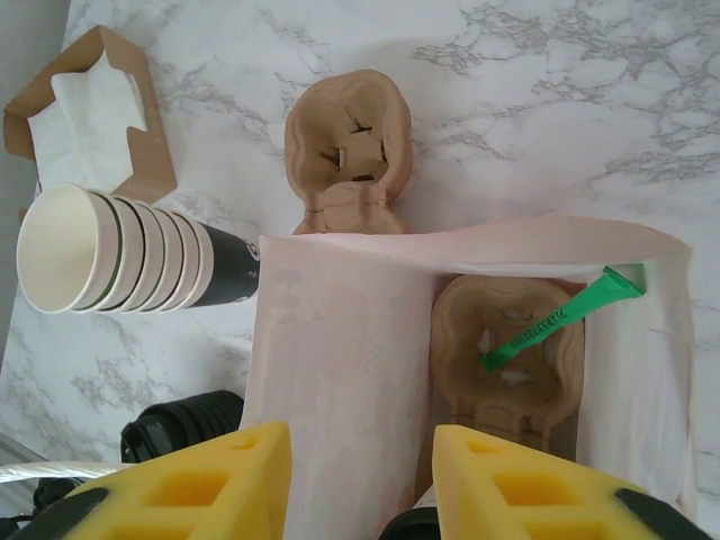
The z-distance from the camera to the spot at pixel (x=705, y=188) is 30.9cm.
The depth of the spot at pixel (x=609, y=241) is 10.5cm.
From the viewpoint of this photo, the spot at pixel (x=205, y=25) is 52.4cm away.
The 3D distance between the spot at pixel (x=357, y=392) and the spot at pixel (x=585, y=192) comes to 24.6cm.
